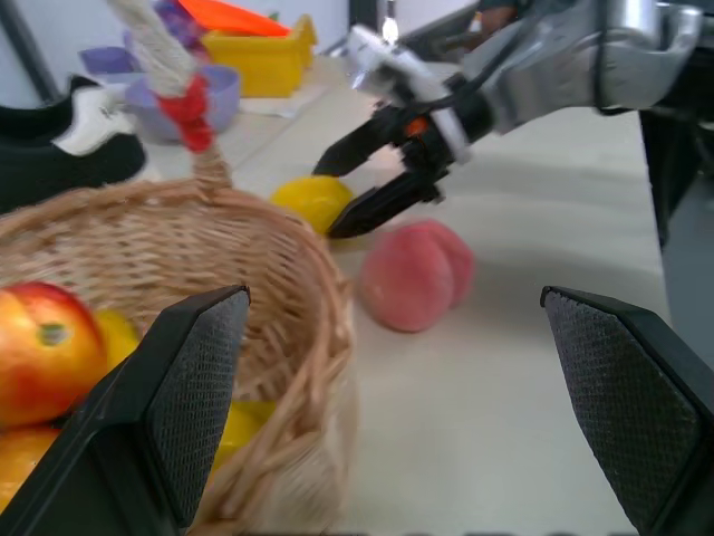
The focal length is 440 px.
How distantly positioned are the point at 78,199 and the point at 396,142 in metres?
0.20

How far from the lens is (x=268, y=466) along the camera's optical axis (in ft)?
0.42

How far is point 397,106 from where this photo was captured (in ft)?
0.97

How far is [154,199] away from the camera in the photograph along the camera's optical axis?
0.781 ft

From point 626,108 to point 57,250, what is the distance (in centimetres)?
34.5

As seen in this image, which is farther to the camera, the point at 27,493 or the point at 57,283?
the point at 57,283

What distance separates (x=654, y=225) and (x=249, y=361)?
0.34 m

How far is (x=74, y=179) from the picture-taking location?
1.135 feet

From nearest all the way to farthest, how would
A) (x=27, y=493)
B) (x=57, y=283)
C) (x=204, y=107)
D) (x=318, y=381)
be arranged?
(x=27, y=493) → (x=318, y=381) → (x=204, y=107) → (x=57, y=283)

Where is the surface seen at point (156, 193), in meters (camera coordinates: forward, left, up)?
(0.235, 0.106, 0.040)

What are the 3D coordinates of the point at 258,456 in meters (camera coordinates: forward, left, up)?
(0.127, 0.028, -0.054)

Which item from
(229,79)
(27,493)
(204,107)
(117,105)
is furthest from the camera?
(229,79)

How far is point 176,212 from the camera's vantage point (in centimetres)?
24.4

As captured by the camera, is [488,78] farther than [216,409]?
Yes

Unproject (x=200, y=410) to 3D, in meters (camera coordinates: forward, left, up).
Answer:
(0.075, 0.027, -0.024)

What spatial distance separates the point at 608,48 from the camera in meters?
0.24

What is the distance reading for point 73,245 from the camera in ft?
0.78

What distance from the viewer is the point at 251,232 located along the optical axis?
241 mm

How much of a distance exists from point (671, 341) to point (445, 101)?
0.817ft

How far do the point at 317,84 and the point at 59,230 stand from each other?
1.725ft

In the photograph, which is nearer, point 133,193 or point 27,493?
point 27,493

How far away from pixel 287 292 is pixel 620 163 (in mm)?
384

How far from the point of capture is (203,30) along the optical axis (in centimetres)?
66.5
